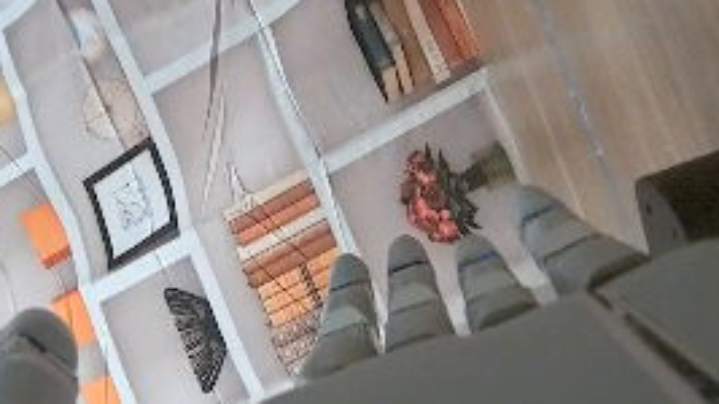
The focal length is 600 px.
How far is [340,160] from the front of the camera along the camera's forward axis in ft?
2.087

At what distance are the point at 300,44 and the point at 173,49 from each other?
14.8 cm

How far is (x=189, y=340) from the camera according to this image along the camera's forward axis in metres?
0.654

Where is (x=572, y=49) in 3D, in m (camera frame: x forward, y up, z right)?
(0.325, 0.074, 0.111)

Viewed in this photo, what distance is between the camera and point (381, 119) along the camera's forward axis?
2.077 feet

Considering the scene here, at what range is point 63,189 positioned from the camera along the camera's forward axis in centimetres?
67.2

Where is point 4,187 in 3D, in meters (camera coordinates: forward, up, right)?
(0.676, 0.016, -0.421)

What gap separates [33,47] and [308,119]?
0.335m

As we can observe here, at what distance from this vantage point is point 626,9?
0.794ft

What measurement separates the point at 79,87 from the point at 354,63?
12.46 inches

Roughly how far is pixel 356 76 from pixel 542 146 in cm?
22.5

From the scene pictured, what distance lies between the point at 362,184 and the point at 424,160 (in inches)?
2.69

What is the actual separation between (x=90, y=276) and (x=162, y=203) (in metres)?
0.118

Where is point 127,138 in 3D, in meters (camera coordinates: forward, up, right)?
(0.669, 0.067, -0.269)

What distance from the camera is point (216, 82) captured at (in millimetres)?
659

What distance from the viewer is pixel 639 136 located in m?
0.279

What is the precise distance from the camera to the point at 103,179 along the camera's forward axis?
673 millimetres

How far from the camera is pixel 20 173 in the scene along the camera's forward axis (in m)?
0.672
